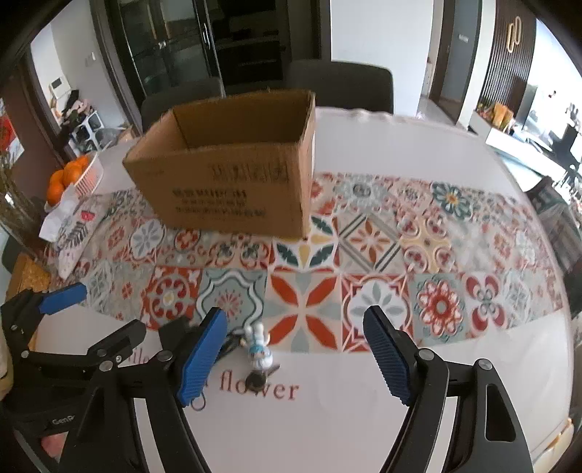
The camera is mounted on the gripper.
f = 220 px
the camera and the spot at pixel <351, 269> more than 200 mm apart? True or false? True.
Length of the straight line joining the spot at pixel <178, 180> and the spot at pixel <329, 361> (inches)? ~10.4 in.
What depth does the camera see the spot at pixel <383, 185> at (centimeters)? ~35.1 cm.
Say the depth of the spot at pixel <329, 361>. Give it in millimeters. ~220 mm.
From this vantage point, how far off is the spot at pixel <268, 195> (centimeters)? ~23.0 cm.
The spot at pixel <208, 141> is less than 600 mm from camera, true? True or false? True.
